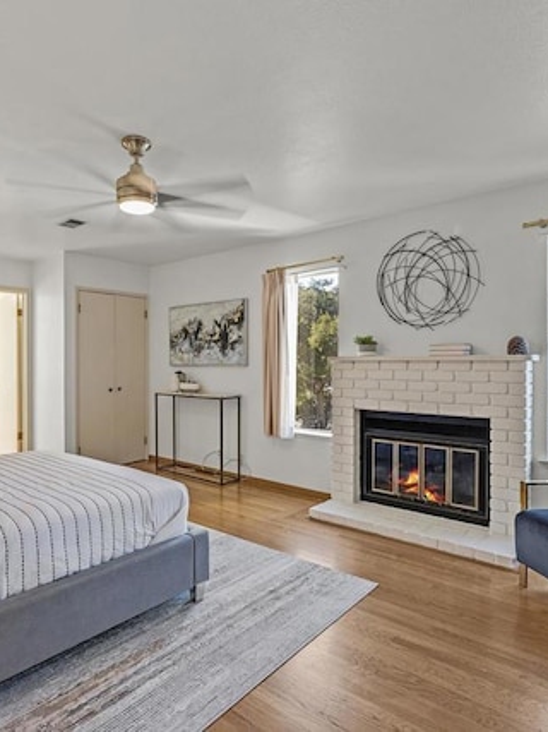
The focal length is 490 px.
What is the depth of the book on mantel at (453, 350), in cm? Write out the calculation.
Opposite edges: (428, 350), (473, 349)
True span ≈ 33.3 cm
Span in the image = √((473 − 428)² + (350 − 349)²) = 45 px
Distance = focal length × true span ÷ span in the image = 490 × 33.3 ÷ 45 = 362.6 cm
